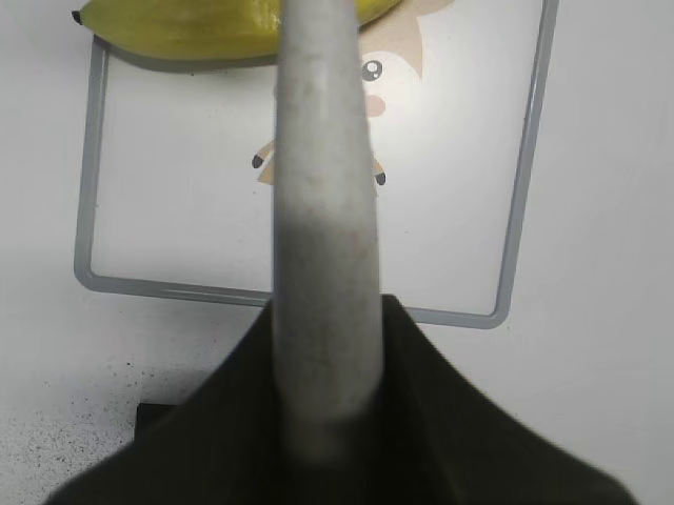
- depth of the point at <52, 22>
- 246 mm
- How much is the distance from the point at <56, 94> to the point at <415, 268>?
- 196 mm
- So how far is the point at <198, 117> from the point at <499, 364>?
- 203 mm
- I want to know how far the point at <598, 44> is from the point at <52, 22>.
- 268 mm
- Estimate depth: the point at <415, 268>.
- 268 mm
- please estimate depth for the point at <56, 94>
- 250 mm
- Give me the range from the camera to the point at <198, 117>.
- 252 mm
